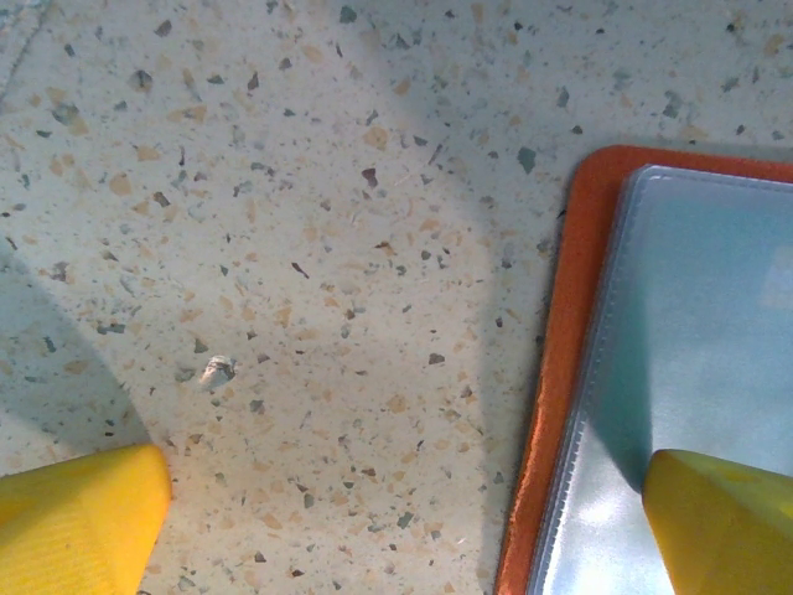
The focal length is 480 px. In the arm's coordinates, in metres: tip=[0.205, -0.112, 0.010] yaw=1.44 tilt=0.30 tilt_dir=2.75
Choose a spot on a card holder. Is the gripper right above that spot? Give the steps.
Card holder: pixel (559, 371)
Going straight down, the gripper lands at: (401, 465)
Error right in the picture ≈ 0.031 m
Error up in the picture ≈ 0.019 m
Picture right, in the arm's axes = (cos(yaw), sin(yaw)) = (cos(1.44), sin(1.44)) = (0.130, 0.991)
Picture up, in the arm's axes = (-sin(yaw), cos(yaw)) = (-0.991, 0.130)
Move = error right × picture right + error up × picture up = 0.031 × (0.130, 0.991) + 0.019 × (-0.991, 0.130) = (-0.015, 0.033) m
Target = tip + move = (0.205, -0.112) + (-0.015, 0.033) = (0.190, -0.079) m
Distance to move = √((-0.015)² + 0.033²) = 0.036 m
Lined up (within 0.02 m)? 0.036 ≥ 0.02, so no
